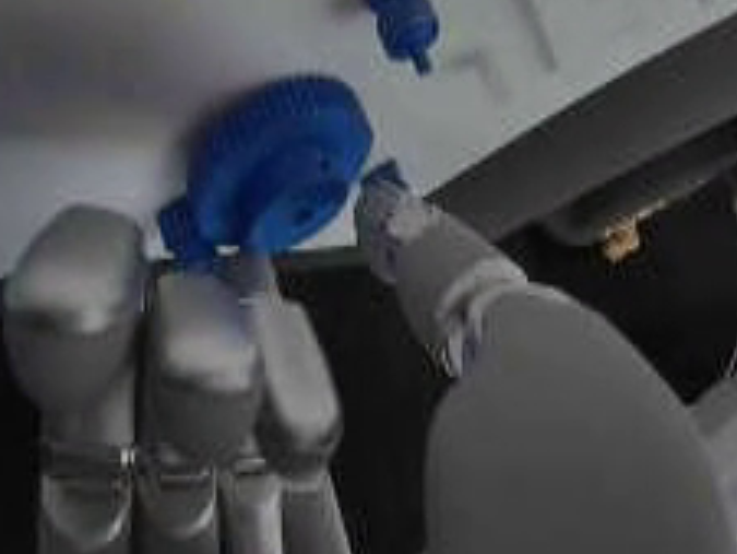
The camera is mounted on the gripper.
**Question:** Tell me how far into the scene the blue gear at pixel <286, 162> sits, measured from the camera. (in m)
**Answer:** 0.119 meters

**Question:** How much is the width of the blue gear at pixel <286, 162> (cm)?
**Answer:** 4.2 centimeters

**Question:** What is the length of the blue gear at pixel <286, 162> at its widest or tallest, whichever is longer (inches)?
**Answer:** 2.9 inches

